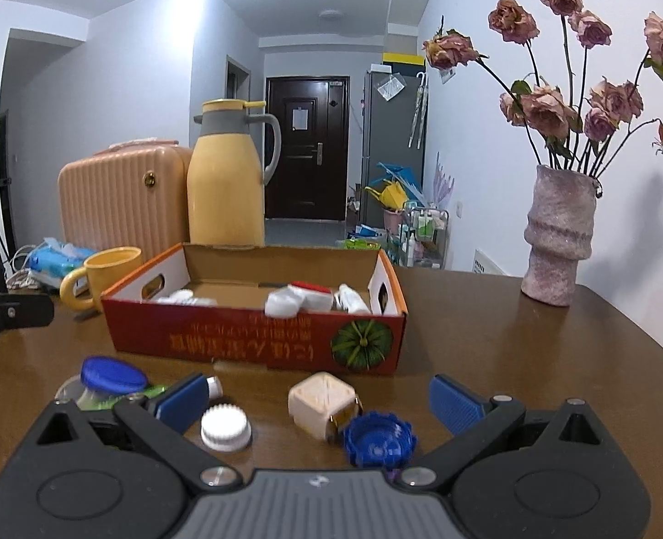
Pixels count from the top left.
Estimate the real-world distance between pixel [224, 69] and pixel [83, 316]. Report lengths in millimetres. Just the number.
3464
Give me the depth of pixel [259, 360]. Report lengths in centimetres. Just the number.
32.6
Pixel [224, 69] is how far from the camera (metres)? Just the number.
2.999
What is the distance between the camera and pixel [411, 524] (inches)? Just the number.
1.6
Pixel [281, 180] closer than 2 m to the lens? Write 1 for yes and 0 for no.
0
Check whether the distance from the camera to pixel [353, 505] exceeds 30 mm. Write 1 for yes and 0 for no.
1
